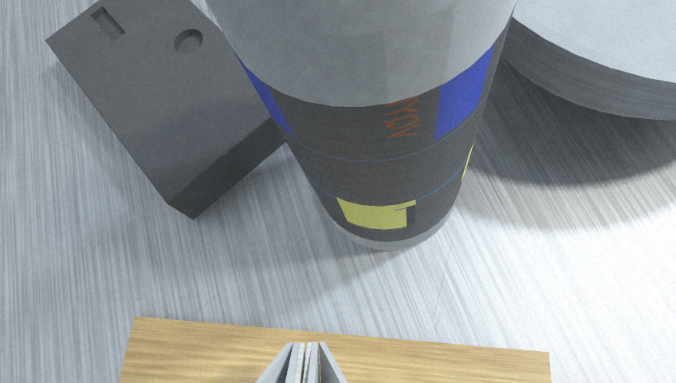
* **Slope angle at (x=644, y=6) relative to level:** 0°
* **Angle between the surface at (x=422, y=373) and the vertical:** 90°
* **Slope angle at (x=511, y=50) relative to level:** 75°
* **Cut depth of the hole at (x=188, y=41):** 0.4 cm
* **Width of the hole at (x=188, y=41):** 1.5 cm
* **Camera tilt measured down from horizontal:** 67°
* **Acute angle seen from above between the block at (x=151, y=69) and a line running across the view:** 49°
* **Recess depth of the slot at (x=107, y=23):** 0.4 cm
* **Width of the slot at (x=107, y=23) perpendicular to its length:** 0.8 cm
